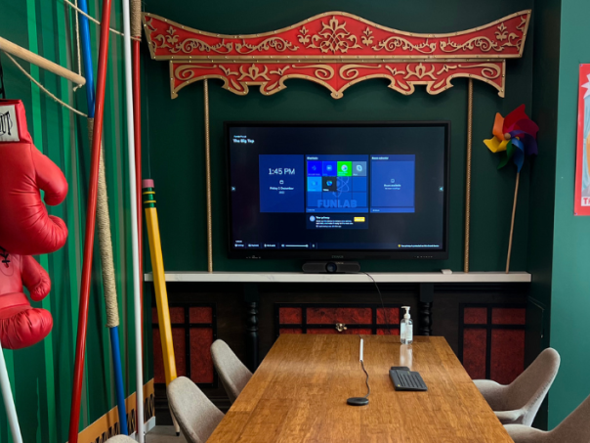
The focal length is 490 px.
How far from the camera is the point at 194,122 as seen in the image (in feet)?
11.5

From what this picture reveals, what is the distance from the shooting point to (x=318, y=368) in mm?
2203

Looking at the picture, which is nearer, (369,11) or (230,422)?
(230,422)

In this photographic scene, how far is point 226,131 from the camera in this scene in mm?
3291

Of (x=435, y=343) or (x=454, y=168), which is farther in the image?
(x=454, y=168)

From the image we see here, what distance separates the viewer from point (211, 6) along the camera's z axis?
3.44 m

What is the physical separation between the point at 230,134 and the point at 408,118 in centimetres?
118

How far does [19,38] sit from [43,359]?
4.76 ft

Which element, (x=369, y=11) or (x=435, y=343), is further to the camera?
(x=369, y=11)

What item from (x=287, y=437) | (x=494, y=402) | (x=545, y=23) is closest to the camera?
(x=287, y=437)

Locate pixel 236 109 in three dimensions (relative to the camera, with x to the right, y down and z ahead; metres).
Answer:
(-0.37, -0.76, 3.44)

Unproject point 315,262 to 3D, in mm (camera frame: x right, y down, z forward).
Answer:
(144, 271, 3278)

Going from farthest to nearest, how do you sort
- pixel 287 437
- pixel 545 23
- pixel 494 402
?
pixel 545 23 > pixel 494 402 > pixel 287 437

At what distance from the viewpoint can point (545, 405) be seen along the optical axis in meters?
2.77

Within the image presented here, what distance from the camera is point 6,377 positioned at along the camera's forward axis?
6.00ft

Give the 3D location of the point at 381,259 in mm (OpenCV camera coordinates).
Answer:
(594, 258, 3298)

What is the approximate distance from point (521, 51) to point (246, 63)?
176 cm

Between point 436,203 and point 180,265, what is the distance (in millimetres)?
1809

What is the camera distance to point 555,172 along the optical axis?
8.77 ft

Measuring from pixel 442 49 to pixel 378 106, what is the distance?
21.5 inches

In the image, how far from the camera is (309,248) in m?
3.28

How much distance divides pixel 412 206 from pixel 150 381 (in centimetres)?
215

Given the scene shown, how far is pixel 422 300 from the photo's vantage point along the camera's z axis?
10.4 ft
